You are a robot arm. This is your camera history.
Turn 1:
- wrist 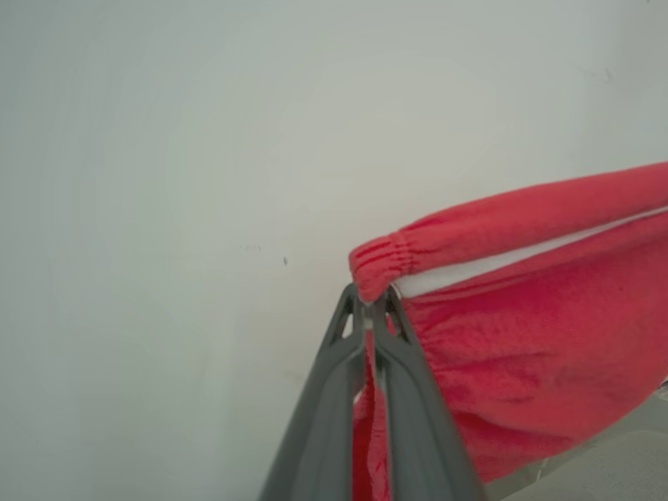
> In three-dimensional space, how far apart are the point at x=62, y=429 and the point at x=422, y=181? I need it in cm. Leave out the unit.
42.7
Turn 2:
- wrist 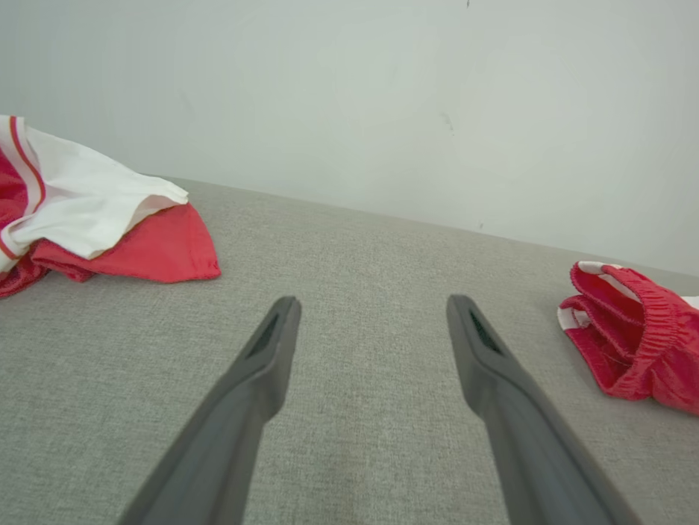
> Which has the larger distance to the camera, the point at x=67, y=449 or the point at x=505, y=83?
point at x=505, y=83
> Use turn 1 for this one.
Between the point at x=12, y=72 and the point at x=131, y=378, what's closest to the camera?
point at x=12, y=72
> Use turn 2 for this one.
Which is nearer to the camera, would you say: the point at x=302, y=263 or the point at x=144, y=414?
point at x=144, y=414
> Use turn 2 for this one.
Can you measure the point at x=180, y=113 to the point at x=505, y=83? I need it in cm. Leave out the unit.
52.4
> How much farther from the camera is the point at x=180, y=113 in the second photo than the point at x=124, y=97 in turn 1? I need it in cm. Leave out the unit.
34.4
